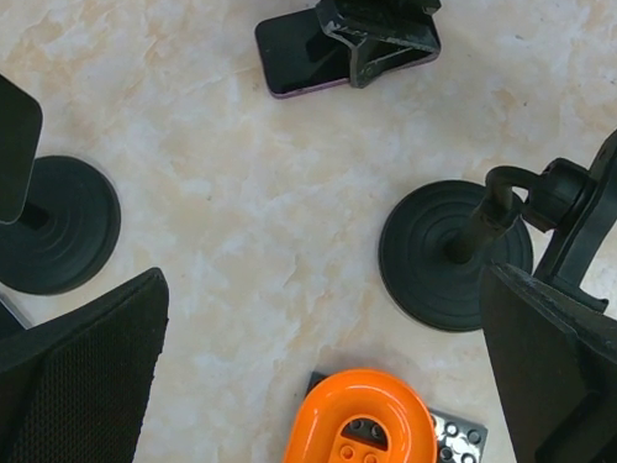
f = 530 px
**Out of the tilted clamp located at 606,190 and the spot at 468,31, which is closer in? Reply in plain English.**
Of the tilted clamp located at 606,190 and the spot at 468,31, the shallower in depth is the tilted clamp located at 606,190.

**Using depth, how far is the spot at 137,105 from the tilted clamp located at 606,190? Measure in cm. Reply in plain English.**
In the real scene, the spot at 137,105 and the tilted clamp located at 606,190 are separated by 37.8 centimeters, point to point.

**Looking at this photo, what's the depth of the spot at 148,364? Measure in cm. Reply in plain English.**
From where the picture was taken, the spot at 148,364 is about 13.3 centimeters away.

**How far off is the spot at 512,95 from whoever took this picture? Measure in cm. Reply in plain English.**
The camera is separated from the spot at 512,95 by 42.0 centimeters.

**Give an estimate of the distance between the spot at 148,364 and the spot at 512,95. Measure in cm. Reply in plain English.**
The straight-line distance between the spot at 148,364 and the spot at 512,95 is 37.9 centimeters.

**Say the depth of the spot at 147,21. Measure in cm. Reply in plain English.**
Measured from the camera, the spot at 147,21 is 46.8 centimeters away.

